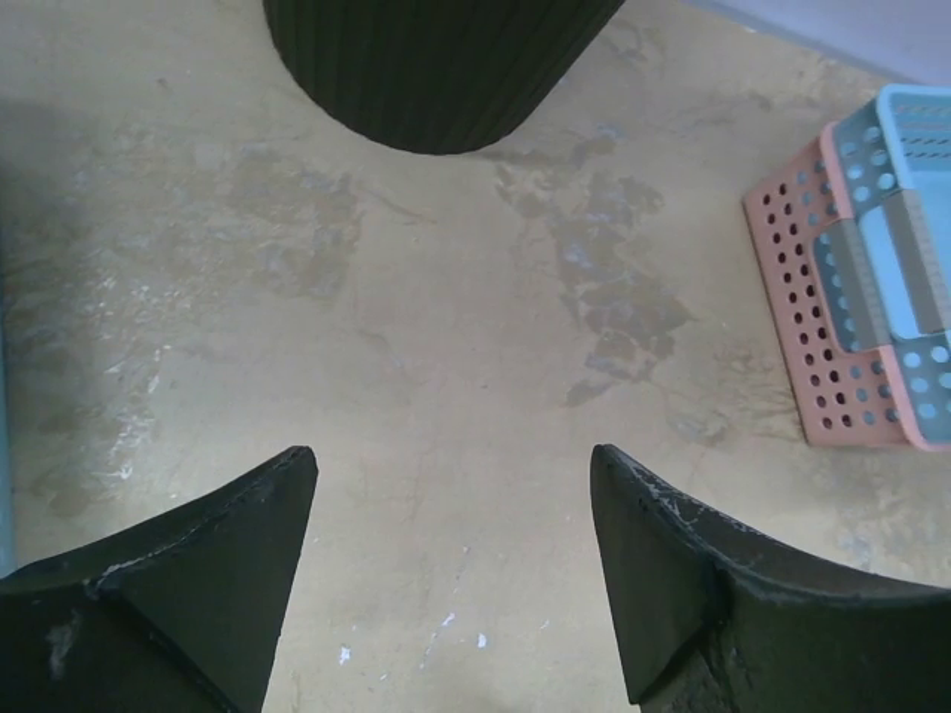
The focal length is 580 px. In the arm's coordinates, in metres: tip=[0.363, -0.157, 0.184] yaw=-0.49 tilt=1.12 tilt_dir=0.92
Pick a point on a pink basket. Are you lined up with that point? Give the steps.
Pink basket: pixel (850, 401)
Spot straight below the gripper: (361, 489)
Error right in the picture ≈ 0.296 m
Error up in the picture ≈ 0.056 m
Picture right, in the arm's axes = (cos(yaw), sin(yaw)) = (cos(-0.49), sin(-0.49)) = (0.882, -0.471)
Picture up, in the arm's axes = (-sin(yaw), cos(yaw)) = (0.471, 0.882)
Move = error right · picture right + error up · picture up = 0.296 · (0.882, -0.471) + 0.056 · (0.471, 0.882) = (0.287, -0.090) m
New position = tip + move = (0.363, -0.157) + (0.287, -0.090) = (0.650, -0.247) m
Distance to move = √(0.287² + (-0.090)²) = 0.301 m
Lined up (within 0.02 m)? 0.301 ≥ 0.02, so no
